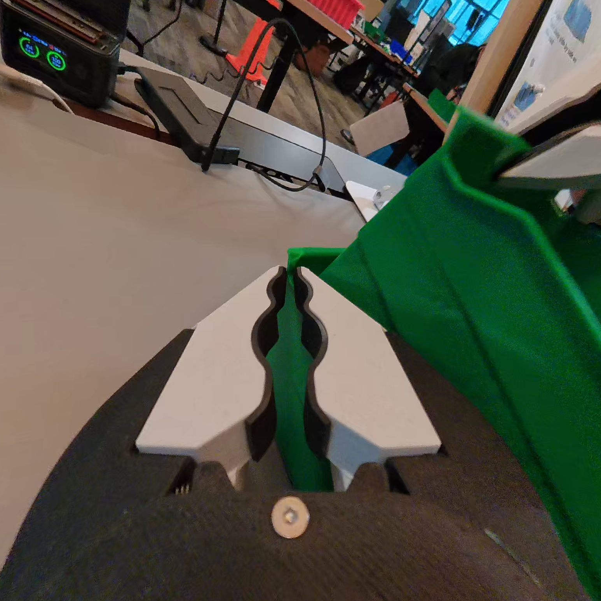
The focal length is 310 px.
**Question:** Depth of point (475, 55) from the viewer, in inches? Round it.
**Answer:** 102

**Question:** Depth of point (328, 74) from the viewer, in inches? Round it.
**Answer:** 177

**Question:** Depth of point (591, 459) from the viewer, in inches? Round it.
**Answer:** 3

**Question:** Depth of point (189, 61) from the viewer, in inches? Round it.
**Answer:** 89

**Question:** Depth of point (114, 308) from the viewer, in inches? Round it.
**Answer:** 8

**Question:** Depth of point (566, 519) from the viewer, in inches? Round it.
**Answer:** 3

